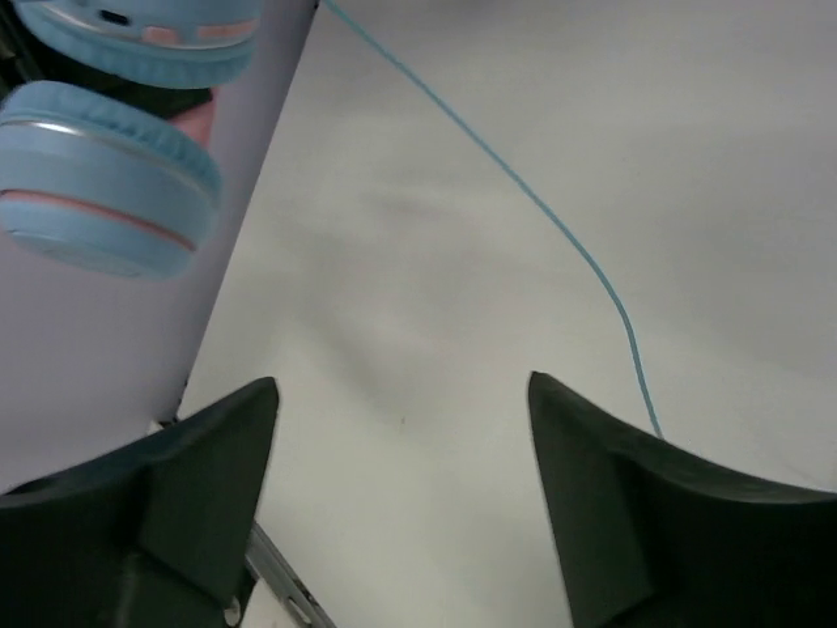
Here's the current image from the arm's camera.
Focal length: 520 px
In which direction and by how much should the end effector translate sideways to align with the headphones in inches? Left 4.2 inches
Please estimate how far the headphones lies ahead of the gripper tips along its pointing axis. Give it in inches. 2.9 inches
